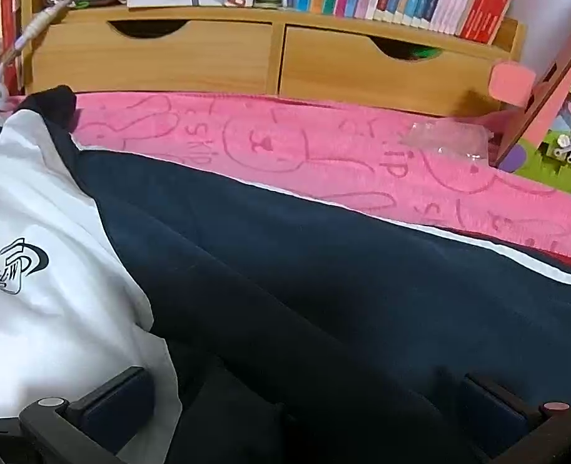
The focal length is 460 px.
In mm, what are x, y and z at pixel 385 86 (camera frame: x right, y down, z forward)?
(94, -139, 427)

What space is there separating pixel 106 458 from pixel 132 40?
397mm

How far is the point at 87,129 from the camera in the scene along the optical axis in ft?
1.115

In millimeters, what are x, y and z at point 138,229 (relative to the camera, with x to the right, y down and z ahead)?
(-60, -2, 187)

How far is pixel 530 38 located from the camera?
39.9 centimetres

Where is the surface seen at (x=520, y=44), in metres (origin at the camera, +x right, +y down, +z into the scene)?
(0.236, -0.196, 0.412)

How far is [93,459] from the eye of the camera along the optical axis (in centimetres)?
6.8

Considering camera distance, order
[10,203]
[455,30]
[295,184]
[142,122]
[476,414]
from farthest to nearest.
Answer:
[455,30]
[142,122]
[295,184]
[10,203]
[476,414]

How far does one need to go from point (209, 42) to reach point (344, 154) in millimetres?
174

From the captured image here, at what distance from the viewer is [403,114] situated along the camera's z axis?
16.60 inches

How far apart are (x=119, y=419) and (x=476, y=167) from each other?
29.7 centimetres

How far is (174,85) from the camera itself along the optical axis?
412 mm

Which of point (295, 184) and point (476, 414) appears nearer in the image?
point (476, 414)

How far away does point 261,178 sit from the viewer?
0.295 meters

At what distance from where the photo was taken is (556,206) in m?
0.293

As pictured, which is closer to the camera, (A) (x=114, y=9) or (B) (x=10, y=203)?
(B) (x=10, y=203)

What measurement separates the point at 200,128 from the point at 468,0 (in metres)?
0.317

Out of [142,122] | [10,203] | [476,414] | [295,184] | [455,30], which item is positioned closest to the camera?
[476,414]

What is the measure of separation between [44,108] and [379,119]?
0.900 ft

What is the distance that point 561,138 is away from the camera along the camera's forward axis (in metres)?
0.305

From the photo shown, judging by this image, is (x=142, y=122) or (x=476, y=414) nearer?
(x=476, y=414)

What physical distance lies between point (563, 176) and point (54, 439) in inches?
14.30

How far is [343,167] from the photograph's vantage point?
1.034 feet
